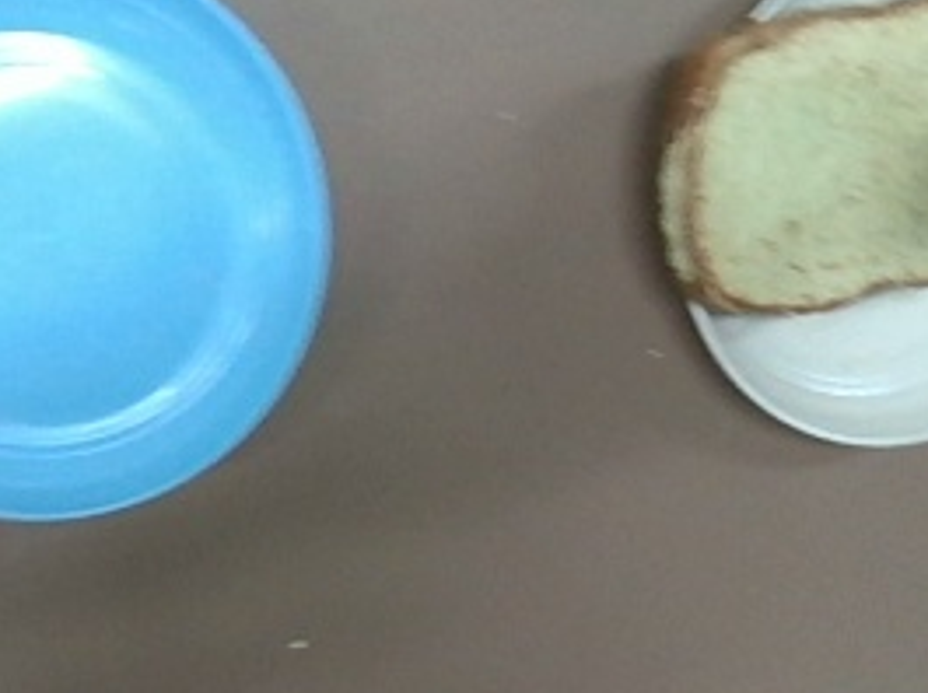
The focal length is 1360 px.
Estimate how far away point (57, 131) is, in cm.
47.1
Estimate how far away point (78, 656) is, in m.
0.530
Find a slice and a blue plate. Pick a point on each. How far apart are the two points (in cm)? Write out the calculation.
Slice: at (821, 162), depth: about 49.6 cm
Blue plate: at (29, 190), depth: about 47.5 cm
Offset in the image plane: about 28.7 cm
Depth offset = 49.6 - 47.5 = 2.1 cm
Straight-line distance = sqrt(offset in the image plane^2 + depth offset^2) = sqrt(28.7^2 + 2.1^2) = 28.8 cm
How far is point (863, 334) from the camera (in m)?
0.548
